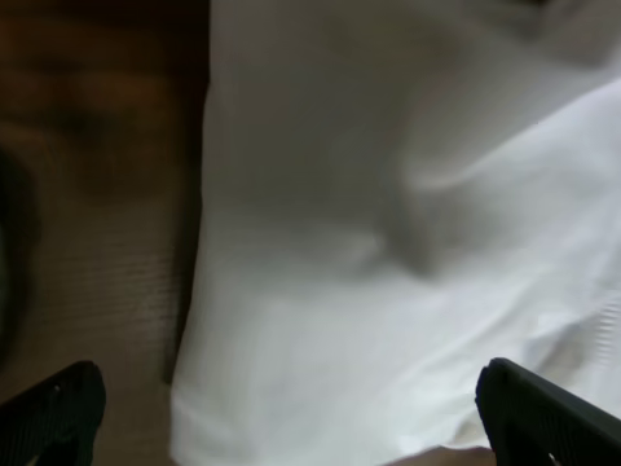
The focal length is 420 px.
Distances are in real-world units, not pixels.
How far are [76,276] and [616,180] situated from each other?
0.769 feet

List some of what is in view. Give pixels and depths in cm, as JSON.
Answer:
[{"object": "white cloth", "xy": [419, 233], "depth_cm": 16.9}]

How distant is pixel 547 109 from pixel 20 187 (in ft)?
0.67

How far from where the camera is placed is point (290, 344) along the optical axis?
167 millimetres

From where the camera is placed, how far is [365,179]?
16.1 cm

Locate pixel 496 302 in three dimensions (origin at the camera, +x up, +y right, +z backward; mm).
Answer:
(-31, 82, -189)

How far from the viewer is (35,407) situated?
0.227 ft

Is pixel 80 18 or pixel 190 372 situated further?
pixel 190 372

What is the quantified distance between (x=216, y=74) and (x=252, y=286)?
0.255ft

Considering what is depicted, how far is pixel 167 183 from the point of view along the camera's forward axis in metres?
0.15

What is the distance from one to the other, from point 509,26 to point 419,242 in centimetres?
8.7

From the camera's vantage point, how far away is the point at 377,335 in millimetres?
175

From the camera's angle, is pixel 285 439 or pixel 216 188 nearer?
pixel 216 188

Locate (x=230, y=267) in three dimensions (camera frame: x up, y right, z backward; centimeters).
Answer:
(-1.3, -3.0, -15.8)

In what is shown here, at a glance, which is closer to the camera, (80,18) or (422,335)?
(80,18)

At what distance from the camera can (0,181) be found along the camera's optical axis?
0.462 ft

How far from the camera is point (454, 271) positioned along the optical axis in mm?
176

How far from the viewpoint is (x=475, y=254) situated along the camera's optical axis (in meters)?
0.18
